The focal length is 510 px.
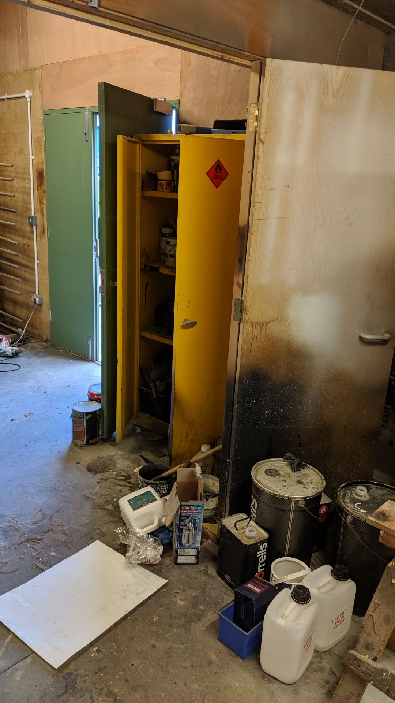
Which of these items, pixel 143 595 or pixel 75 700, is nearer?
pixel 75 700

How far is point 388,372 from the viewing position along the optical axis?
2.56 m

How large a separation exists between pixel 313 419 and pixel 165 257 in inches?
56.9

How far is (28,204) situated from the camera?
196 inches

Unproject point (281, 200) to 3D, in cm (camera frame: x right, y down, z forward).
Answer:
(34, -62, 210)

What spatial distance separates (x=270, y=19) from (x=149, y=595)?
2.33 metres

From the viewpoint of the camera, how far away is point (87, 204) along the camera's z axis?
429cm

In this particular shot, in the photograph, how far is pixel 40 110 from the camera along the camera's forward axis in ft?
15.0

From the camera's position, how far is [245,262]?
2.14m

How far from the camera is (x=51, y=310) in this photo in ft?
16.3

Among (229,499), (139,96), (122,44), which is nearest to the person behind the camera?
(229,499)

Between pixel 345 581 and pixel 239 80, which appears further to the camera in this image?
pixel 239 80

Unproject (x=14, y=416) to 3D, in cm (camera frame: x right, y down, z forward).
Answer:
(-129, 46, 362)

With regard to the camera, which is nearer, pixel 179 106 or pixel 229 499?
pixel 229 499

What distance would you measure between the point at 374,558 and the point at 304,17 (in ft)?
7.21

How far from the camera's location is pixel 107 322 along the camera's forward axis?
3141 mm

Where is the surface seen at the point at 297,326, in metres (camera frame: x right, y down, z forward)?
(0.45, -0.11, 2.32)

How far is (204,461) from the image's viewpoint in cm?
290

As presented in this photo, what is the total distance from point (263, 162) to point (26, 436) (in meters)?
2.32

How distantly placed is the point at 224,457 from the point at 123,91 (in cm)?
210

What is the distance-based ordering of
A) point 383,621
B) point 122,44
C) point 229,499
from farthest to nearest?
point 122,44 → point 229,499 → point 383,621

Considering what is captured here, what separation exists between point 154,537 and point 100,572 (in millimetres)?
300

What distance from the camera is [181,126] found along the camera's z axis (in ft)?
8.75
